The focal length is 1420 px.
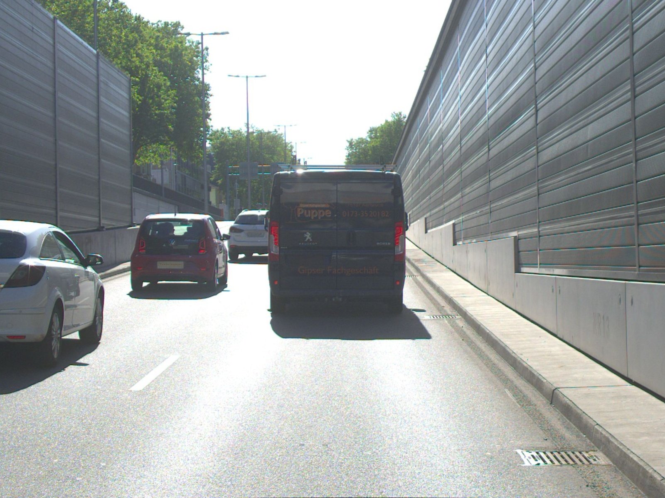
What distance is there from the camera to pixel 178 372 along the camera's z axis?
13746 millimetres

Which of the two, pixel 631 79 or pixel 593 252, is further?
pixel 593 252

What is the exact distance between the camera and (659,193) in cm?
1092

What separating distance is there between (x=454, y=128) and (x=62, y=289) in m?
23.5

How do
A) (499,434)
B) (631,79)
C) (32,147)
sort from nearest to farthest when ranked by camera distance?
(499,434)
(631,79)
(32,147)

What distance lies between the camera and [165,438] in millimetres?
9748

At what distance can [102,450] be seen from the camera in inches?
361

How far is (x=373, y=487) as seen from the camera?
8084 mm

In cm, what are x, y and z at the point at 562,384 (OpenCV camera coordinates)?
(192, 112, 1183)

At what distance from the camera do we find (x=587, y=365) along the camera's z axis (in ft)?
42.8

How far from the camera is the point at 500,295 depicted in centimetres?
2279

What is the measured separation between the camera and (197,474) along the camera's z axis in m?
8.44

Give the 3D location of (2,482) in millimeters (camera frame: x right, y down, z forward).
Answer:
(-1873, 1319, 8117)

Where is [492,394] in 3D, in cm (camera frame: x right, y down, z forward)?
(137, 124, 1216)

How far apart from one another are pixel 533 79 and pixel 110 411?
31.1 ft

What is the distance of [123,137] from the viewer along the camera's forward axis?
35.9m

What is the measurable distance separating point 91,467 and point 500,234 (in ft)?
52.2

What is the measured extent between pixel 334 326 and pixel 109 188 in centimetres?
1630

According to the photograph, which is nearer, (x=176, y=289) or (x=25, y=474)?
(x=25, y=474)

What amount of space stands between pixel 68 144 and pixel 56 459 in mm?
21190

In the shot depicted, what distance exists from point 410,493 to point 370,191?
12642 mm

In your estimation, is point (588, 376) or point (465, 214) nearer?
point (588, 376)

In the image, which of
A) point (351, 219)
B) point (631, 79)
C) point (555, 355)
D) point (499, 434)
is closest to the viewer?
point (499, 434)
